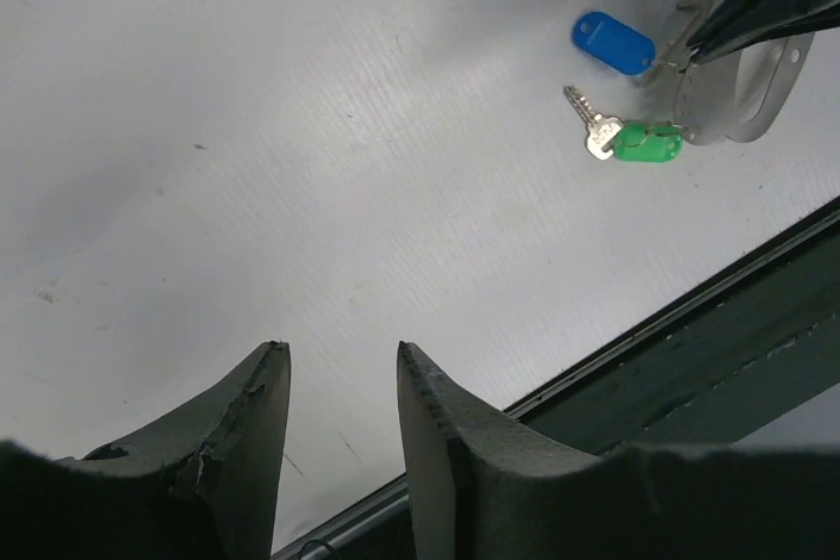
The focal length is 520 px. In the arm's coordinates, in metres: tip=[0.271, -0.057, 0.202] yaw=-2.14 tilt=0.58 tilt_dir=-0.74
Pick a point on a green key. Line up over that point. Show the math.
Green key: pixel (647, 143)
Where the gripper would land: (313, 231)
Error right in the picture ≈ 0.208 m
Error up in the picture ≈ 0.056 m
Picture right, in the arm's axes = (cos(yaw), sin(yaw)) = (cos(-2.14), sin(-2.14)) = (-0.539, -0.842)
Picture up, in the arm's axes = (-sin(yaw), cos(yaw)) = (0.842, -0.539)
Move = error right * picture right + error up * picture up = 0.208 * (-0.539, -0.842) + 0.056 * (0.842, -0.539) = (-0.065, -0.205) m
New position = tip + move = (0.271, -0.057) + (-0.065, -0.205) = (0.206, -0.262) m
Length of the move = sqrt((-0.065)^2 + (-0.205)^2) = 0.215 m
Lined up already (within 0.02 m)? 0.215 >= 0.02, so no
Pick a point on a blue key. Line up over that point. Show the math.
Blue key: pixel (605, 38)
Where the gripper would land: (313, 231)
Error right in the picture ≈ 0.167 m
Error up in the picture ≈ 0.113 m
Picture right, in the arm's axes = (cos(yaw), sin(yaw)) = (cos(-2.14), sin(-2.14)) = (-0.539, -0.842)
Picture up, in the arm's axes = (-sin(yaw), cos(yaw)) = (0.842, -0.539)
Move = error right * picture right + error up * picture up = 0.167 * (-0.539, -0.842) + 0.113 * (0.842, -0.539) = (0.005, -0.202) m
New position = tip + move = (0.271, -0.057) + (0.005, -0.202) = (0.276, -0.259) m
Length of the move = sqrt(0.005^2 + (-0.202)^2) = 0.202 m
Lined up already (within 0.02 m)? 0.202 >= 0.02, so no
